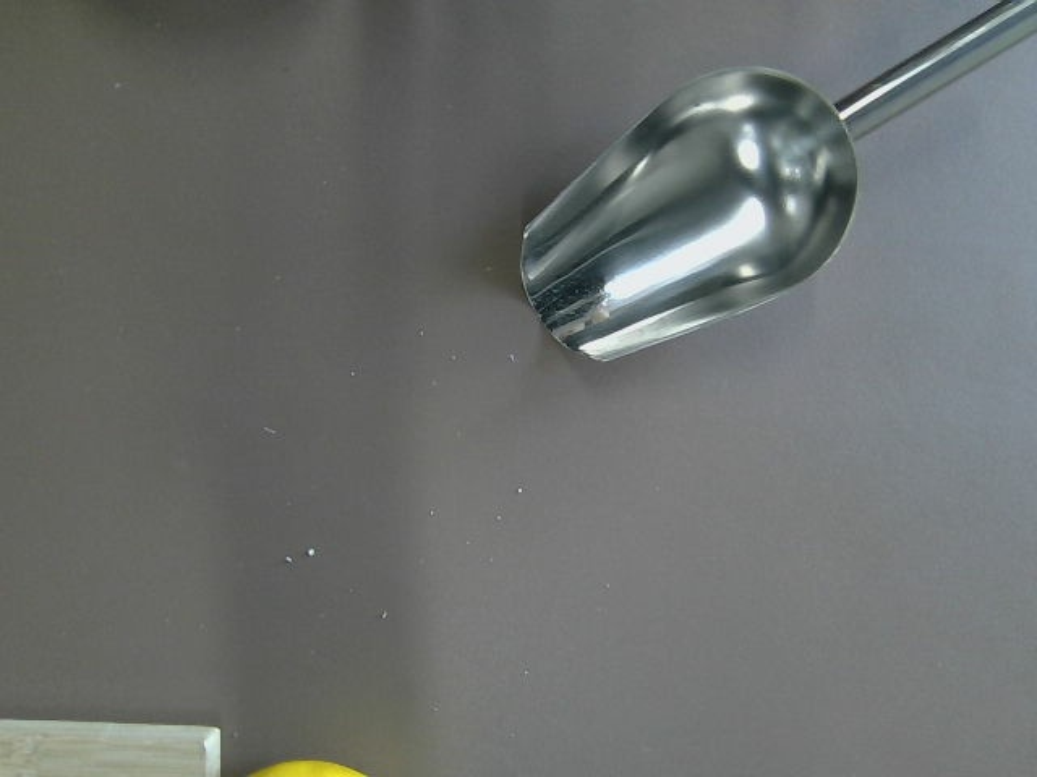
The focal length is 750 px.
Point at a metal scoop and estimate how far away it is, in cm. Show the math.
Position in the image: (695, 235)
Edge pixels: (714, 73), (845, 230)
Span in pixels = sqrt((845 - 714)^2 + (230 - 73)^2) = 204 px
Real span: about 8.5 cm
Depth = focal length * real span / span in pixels = 750 * 8.5 / 204 = 31.2 cm
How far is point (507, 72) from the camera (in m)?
0.349
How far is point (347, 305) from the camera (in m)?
0.350
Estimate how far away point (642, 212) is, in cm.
32.6
